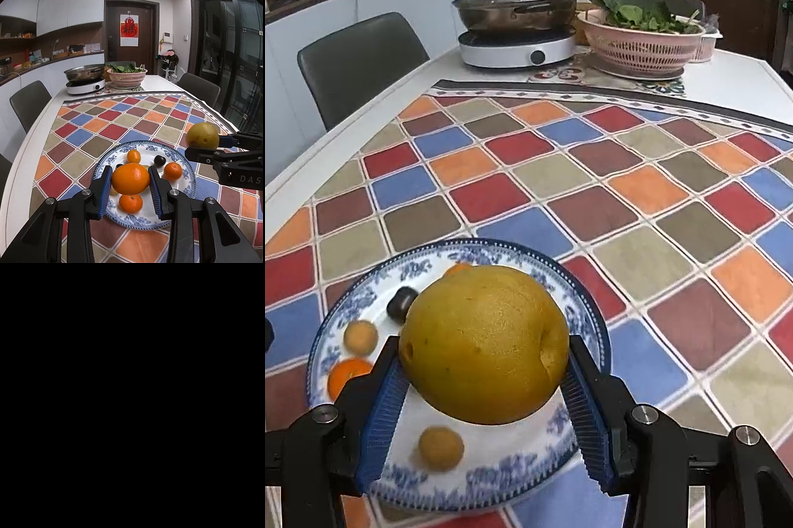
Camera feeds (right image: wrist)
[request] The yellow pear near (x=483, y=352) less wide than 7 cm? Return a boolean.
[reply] true
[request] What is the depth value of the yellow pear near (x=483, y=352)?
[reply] 9.1 cm
